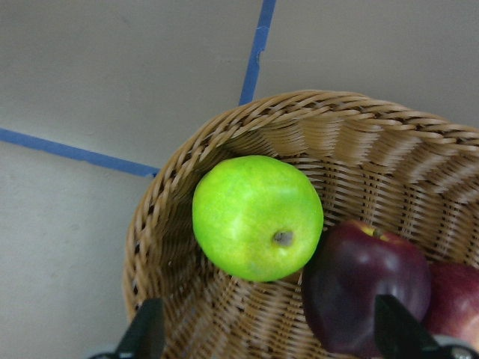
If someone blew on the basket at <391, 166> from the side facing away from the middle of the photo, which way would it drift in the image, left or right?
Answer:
left
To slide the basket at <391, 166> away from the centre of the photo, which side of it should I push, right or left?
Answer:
left
